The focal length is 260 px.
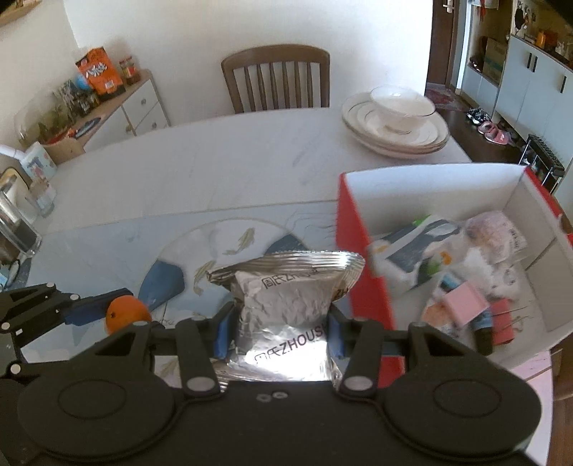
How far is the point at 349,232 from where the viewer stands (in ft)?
0.817

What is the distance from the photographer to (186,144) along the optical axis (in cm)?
52.3

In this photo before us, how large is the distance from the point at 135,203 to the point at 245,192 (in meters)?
0.213

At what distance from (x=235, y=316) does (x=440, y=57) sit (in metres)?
3.311

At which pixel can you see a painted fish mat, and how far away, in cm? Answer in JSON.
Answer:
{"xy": [222, 244], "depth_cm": 35.6}

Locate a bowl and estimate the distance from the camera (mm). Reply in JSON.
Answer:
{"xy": [398, 118], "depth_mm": 367}

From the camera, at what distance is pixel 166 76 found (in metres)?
0.998

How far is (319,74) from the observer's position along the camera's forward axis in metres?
0.928

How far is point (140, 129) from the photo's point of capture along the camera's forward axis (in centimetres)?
95.4

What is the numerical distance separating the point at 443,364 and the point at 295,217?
319 millimetres

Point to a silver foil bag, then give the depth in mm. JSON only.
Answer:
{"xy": [283, 305], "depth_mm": 119}

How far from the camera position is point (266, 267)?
0.129 m

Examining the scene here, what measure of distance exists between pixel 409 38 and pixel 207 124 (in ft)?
3.270

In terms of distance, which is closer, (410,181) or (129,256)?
(410,181)

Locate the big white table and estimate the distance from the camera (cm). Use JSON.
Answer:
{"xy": [222, 172], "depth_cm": 44.7}

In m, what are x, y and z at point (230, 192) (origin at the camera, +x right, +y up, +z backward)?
(-0.080, 0.082, -0.414)

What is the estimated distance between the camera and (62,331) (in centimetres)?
29.7

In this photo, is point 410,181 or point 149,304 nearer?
point 410,181

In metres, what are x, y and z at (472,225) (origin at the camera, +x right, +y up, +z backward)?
(0.253, 0.025, -0.286)

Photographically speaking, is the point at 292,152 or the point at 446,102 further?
the point at 446,102

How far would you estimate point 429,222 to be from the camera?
28.3cm
